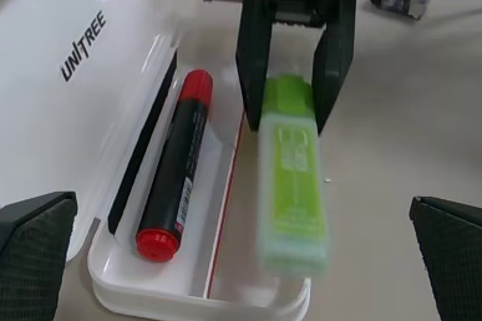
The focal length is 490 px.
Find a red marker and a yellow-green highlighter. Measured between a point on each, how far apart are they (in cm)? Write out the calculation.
Red marker: pixel (161, 227), depth ~ 20.3 cm
Yellow-green highlighter: pixel (292, 218), depth ~ 16.7 cm
Gap across the image ~ 4.9 cm
Depth gap = 20.3 - 16.7 = 3.6 cm
Total distance = sqrt(gap across the image**2 + depth gap**2) = sqrt(4.9**2 + 3.6**2) = 6.1 cm
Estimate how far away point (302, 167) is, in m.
0.187
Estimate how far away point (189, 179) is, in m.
0.227
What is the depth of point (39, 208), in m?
0.087
